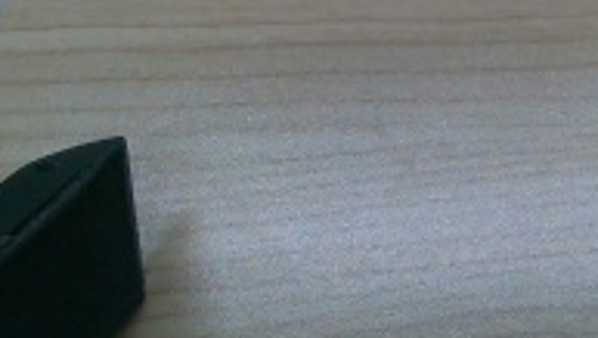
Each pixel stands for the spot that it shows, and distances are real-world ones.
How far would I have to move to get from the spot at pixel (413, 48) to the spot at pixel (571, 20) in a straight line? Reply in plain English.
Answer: Straight-line distance, the spot at pixel (413, 48) to the spot at pixel (571, 20): 28 millimetres.
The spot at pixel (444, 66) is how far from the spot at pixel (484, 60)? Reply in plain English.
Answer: A straight line from the spot at pixel (484, 60) to the spot at pixel (444, 66) would be 7 millimetres long.
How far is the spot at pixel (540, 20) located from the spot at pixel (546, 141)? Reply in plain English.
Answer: Between the spot at pixel (540, 20) and the spot at pixel (546, 141), the distance is 23 millimetres.
